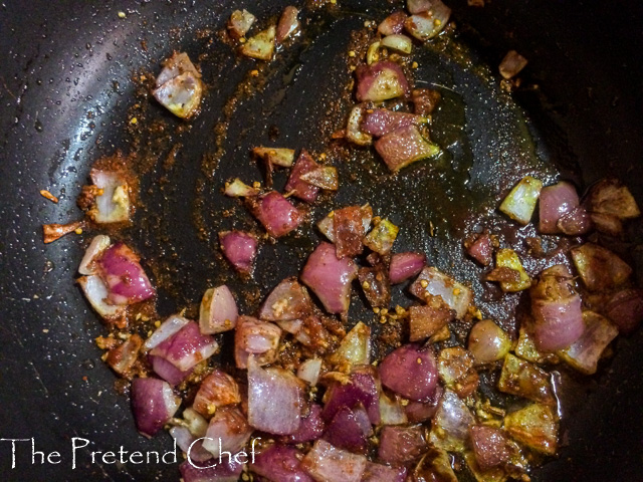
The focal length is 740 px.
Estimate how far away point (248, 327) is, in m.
0.237
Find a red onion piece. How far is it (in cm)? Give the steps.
Position in the image: (556, 310)
Edge pixels: (556, 265), (556, 349)
Size in pixels = 349 - 265 = 84 px
Physical size ≈ 2.7 cm
Distance = focal length * physical size / size in pixels = 740 * 2.7 / 84 = 23.8 cm
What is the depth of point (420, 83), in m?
0.255
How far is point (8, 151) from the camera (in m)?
0.247
